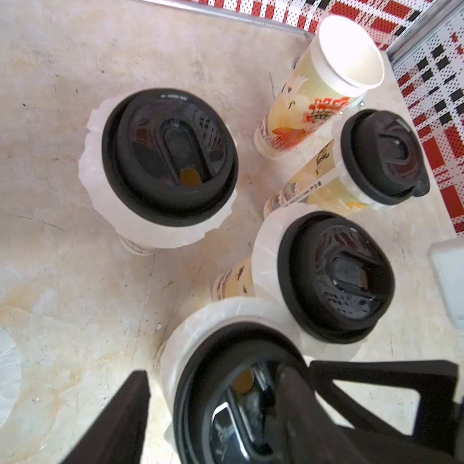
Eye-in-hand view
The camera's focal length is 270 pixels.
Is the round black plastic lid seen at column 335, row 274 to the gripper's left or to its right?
right
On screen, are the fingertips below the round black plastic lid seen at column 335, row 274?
yes
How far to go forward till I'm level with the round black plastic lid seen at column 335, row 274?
8.4 cm
